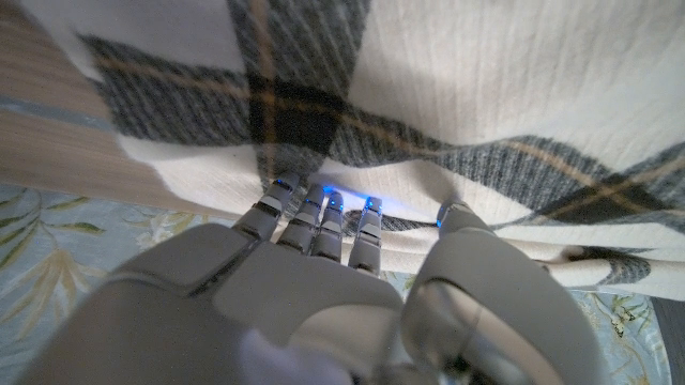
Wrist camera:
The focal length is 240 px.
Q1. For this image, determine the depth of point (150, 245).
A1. Approx. 35.6 cm

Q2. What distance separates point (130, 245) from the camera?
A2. Approx. 35.0 cm

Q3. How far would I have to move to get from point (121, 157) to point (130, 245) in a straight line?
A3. Approx. 21.8 cm

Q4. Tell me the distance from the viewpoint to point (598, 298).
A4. Approx. 68.1 cm

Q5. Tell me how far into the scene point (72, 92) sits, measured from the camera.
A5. Approx. 12.6 cm

